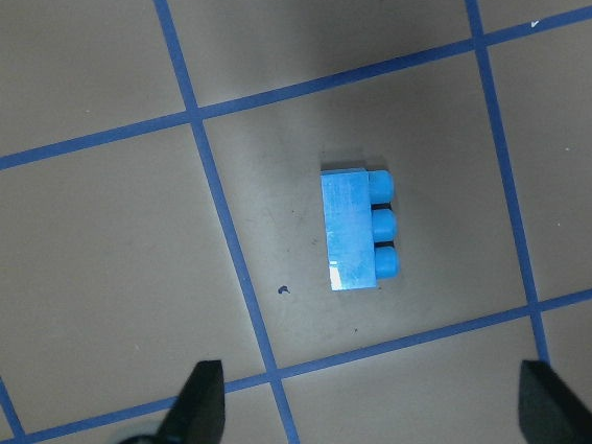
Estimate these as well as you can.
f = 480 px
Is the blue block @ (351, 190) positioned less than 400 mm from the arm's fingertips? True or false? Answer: True
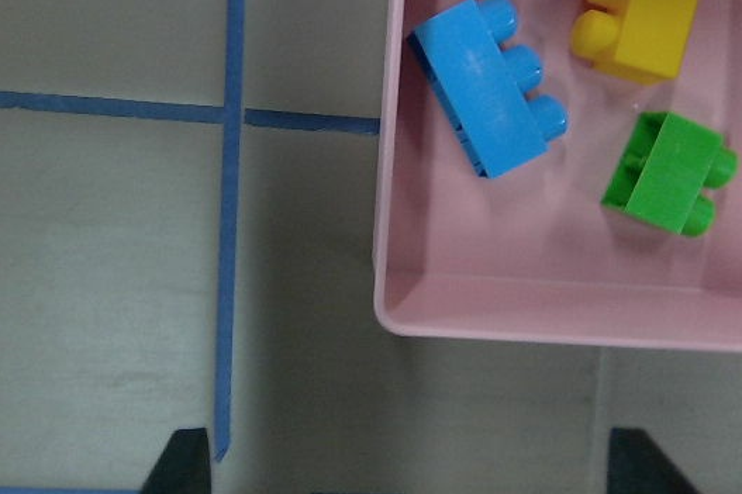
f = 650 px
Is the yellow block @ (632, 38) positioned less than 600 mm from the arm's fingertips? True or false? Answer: True
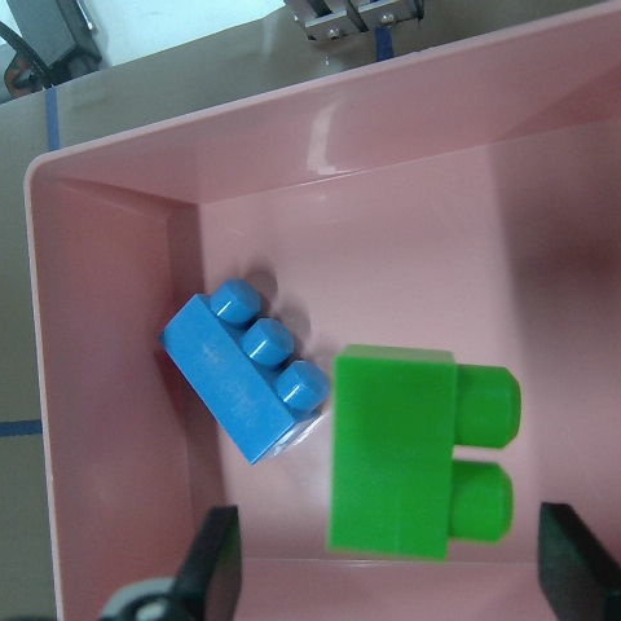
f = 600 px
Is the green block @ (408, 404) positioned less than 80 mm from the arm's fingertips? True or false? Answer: True
